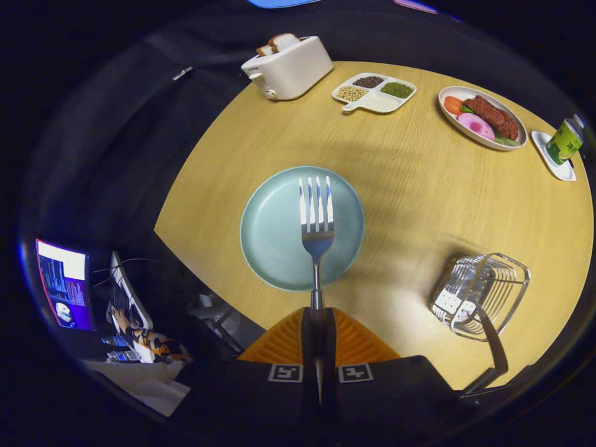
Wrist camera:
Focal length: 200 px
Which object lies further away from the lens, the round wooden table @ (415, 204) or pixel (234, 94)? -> pixel (234, 94)
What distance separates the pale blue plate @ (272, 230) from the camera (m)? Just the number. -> 0.329
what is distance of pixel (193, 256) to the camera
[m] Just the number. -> 0.405
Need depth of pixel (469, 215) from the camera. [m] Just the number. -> 0.214
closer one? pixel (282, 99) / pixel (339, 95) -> pixel (339, 95)
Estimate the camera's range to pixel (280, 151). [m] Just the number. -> 0.378
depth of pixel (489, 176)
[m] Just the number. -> 0.207
